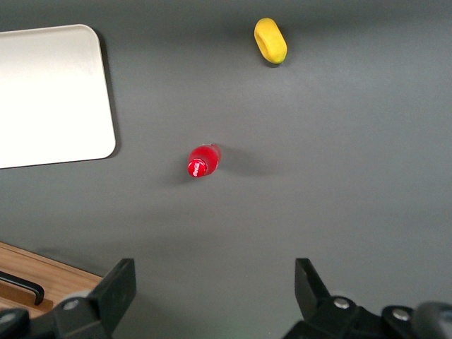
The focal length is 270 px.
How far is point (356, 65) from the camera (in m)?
0.568
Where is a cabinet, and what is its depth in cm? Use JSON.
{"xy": [28, 275], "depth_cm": 56.1}
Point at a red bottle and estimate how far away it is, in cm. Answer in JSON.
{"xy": [203, 159], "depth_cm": 43.5}
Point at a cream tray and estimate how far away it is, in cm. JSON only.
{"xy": [49, 96], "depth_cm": 57.3}
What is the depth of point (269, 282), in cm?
64.3
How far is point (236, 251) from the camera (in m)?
0.630
